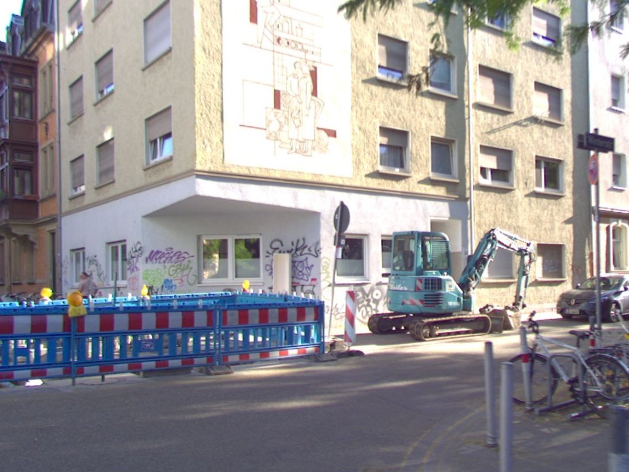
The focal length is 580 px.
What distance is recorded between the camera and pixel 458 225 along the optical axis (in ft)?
60.8

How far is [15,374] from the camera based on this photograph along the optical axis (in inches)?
445

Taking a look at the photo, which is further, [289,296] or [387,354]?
[289,296]

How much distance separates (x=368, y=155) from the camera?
16857mm

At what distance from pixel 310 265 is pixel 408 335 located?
322cm

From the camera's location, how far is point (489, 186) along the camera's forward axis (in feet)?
64.4

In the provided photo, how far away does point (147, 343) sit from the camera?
900cm

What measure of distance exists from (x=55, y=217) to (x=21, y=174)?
3.23m

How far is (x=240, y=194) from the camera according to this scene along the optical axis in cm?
1460

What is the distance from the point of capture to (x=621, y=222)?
23606 mm

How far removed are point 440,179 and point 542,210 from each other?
16.4ft

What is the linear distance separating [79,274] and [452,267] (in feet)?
47.4

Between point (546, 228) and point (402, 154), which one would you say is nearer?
point (402, 154)

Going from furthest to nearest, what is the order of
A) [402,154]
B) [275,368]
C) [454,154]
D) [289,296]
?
[454,154], [402,154], [289,296], [275,368]

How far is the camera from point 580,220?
72.6 feet

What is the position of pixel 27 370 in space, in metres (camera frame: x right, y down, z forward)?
(-5.26, 2.44, 11.11)

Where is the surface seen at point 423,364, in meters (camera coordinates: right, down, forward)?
(2.22, 2.53, 11.48)

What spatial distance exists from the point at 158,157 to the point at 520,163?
40.3 feet

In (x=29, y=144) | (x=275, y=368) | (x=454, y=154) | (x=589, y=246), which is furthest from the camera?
(x=29, y=144)

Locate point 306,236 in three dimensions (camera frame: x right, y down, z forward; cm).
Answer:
(-19, 1, 1582)

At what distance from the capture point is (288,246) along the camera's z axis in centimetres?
1590

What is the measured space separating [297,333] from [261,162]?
19.3 feet
